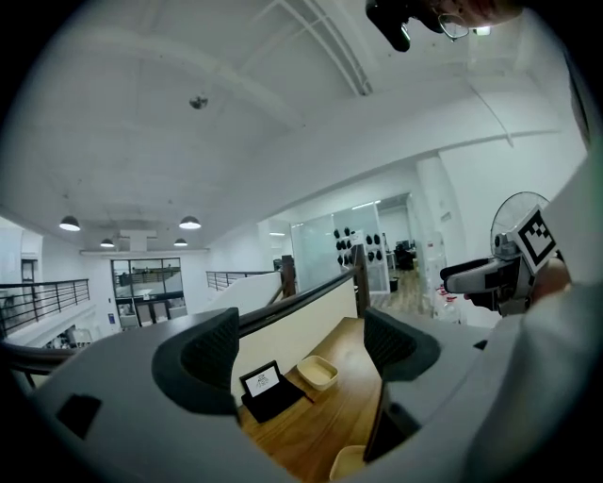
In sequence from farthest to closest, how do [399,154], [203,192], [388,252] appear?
[388,252]
[203,192]
[399,154]

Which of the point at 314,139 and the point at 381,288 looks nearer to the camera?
the point at 314,139

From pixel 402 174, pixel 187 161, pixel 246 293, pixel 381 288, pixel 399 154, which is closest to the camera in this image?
pixel 399 154

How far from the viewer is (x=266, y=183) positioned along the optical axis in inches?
108.36

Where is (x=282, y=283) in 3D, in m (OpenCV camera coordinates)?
(-0.399, 0.822, 2.587)

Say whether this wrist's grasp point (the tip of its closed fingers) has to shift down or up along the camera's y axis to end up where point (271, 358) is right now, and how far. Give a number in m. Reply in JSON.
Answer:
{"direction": "down", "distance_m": 0.414}

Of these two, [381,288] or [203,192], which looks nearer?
[381,288]

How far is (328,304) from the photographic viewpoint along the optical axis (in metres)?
0.834

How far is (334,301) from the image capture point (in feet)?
2.928

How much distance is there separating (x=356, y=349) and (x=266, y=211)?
263.5 cm

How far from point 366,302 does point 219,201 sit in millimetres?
4889

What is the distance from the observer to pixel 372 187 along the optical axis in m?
3.212

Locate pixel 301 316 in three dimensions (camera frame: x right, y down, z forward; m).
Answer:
(-0.012, 0.370, 0.635)

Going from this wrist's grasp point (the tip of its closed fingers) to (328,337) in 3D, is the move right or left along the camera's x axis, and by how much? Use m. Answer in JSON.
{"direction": "right", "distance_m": 0.139}

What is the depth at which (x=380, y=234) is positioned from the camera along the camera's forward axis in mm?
3248

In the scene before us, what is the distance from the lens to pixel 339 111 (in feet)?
5.654

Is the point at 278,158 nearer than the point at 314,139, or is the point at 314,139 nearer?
the point at 314,139

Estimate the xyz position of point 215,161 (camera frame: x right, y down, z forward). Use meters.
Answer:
(-1.995, -1.767, 2.681)

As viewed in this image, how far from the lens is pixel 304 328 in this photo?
63.5cm

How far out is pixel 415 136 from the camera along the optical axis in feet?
3.796

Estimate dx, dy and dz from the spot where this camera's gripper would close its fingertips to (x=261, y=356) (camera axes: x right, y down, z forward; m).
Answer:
(-0.164, 0.380, 0.321)

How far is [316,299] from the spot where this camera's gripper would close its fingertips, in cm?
70.4

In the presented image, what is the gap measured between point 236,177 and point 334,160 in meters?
2.783

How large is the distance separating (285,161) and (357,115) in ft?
4.645

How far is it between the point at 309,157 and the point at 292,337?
2339 mm

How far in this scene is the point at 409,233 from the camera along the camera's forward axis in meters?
4.827

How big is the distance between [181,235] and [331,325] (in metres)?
6.234
